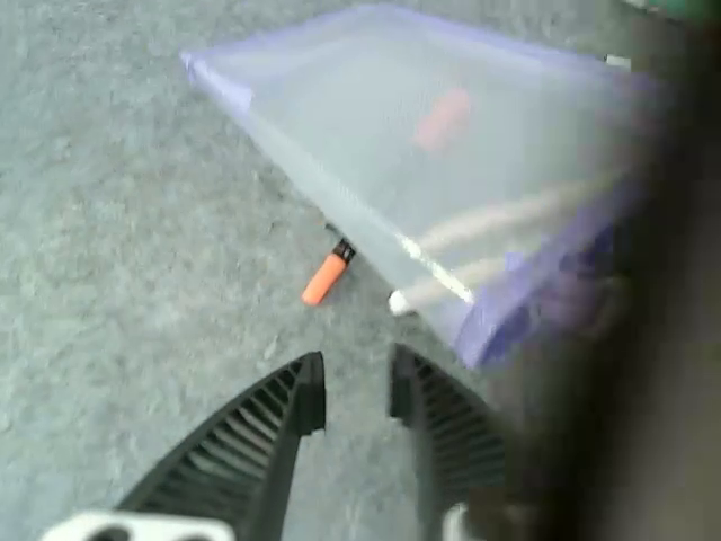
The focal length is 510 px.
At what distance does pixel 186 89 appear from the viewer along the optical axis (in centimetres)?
21.9

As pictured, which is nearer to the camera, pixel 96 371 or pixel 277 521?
pixel 277 521

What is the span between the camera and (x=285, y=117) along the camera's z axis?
21.2 centimetres

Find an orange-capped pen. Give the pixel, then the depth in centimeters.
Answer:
[323,280], 20.4 centimeters

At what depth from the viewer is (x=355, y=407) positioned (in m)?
0.21

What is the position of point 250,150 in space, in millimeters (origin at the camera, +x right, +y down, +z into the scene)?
(-43, -49, 218)

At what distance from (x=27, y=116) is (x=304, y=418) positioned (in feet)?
0.63

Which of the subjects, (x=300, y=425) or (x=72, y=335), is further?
(x=72, y=335)

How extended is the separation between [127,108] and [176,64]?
0.092 feet

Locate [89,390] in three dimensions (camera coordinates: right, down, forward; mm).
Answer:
(-108, 52, 212)

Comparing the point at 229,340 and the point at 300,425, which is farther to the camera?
the point at 229,340

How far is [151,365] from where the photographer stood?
21.3 cm

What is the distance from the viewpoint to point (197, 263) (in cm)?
21.6

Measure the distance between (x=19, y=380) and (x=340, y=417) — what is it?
134 mm

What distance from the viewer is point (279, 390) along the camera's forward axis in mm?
114

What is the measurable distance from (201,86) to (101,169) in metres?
0.06

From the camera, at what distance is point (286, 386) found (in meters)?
0.12

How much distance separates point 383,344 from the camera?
0.694 ft
